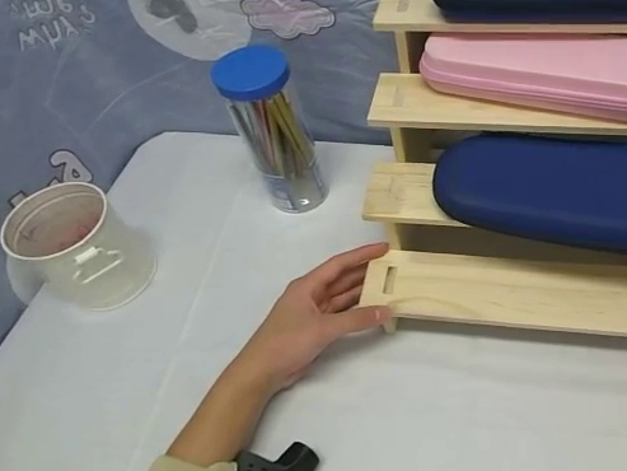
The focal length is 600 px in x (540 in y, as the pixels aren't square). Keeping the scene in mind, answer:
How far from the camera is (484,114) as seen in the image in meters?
0.475

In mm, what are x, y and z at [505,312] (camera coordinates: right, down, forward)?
(157, 70, 485)

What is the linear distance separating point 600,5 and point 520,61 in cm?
7.6

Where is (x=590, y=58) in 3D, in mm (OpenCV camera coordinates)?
(216, -153, 431)

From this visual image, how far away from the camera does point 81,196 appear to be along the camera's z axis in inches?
25.97

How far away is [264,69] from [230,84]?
33 millimetres

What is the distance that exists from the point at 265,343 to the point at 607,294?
284 mm

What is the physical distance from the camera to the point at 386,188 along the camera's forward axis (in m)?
0.531

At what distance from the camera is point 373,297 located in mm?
535

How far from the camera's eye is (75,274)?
59.5 cm

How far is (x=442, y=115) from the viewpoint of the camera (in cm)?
48.6

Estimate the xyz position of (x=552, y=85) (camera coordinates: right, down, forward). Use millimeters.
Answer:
(188, -131, 444)

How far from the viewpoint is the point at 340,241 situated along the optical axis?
26.41 inches

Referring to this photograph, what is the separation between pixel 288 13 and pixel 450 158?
247mm

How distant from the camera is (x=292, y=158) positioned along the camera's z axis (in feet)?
2.219

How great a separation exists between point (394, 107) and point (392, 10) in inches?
3.69

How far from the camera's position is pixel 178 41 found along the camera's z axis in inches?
26.09
